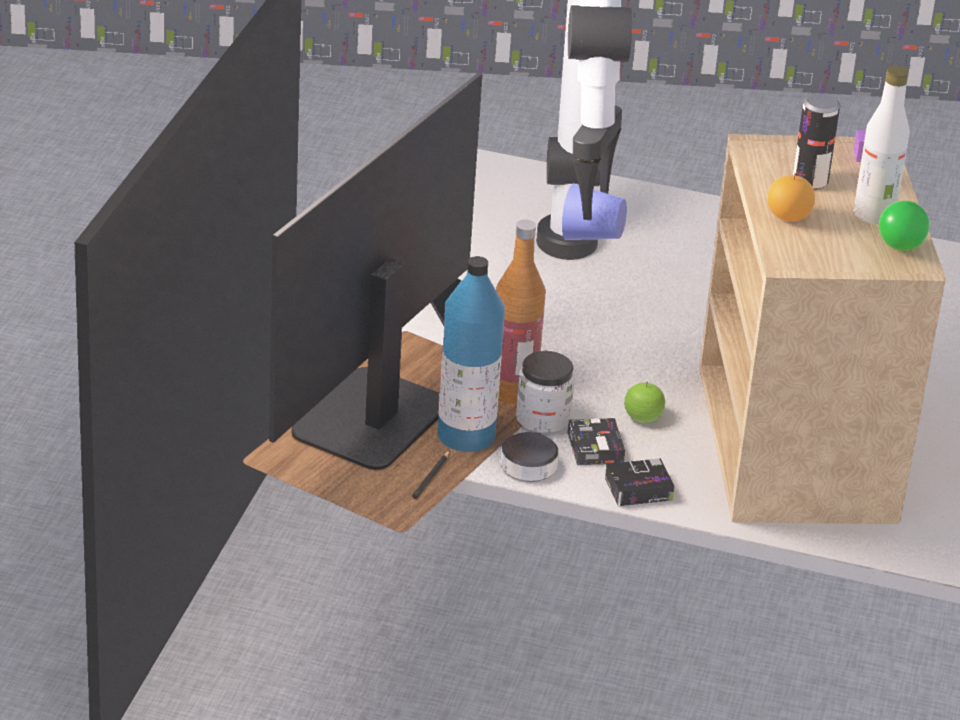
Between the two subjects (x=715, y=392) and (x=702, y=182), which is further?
(x=702, y=182)

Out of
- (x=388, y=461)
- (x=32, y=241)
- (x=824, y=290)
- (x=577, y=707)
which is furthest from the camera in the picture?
(x=32, y=241)

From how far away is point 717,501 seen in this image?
399.5cm

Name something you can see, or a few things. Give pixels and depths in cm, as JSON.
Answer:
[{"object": "bottle", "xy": [884, 150], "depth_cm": 378.2}]

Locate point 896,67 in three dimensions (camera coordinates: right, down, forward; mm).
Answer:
(578, -406, 3750)

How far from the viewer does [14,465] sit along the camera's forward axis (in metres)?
5.156

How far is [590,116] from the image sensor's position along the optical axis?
3939mm

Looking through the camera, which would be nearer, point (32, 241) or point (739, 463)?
point (739, 463)

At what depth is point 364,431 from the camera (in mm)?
4070

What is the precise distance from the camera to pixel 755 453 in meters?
3.886

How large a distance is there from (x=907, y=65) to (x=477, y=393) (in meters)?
2.824

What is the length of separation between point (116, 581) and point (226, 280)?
22.82 inches

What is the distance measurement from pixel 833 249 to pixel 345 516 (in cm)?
156.6

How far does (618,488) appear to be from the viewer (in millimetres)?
3960

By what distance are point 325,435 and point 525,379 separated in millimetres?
312

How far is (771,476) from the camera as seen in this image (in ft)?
12.834

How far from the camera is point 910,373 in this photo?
3821 mm

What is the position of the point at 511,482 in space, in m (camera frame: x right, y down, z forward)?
(0.047, 0.181, 4.004)
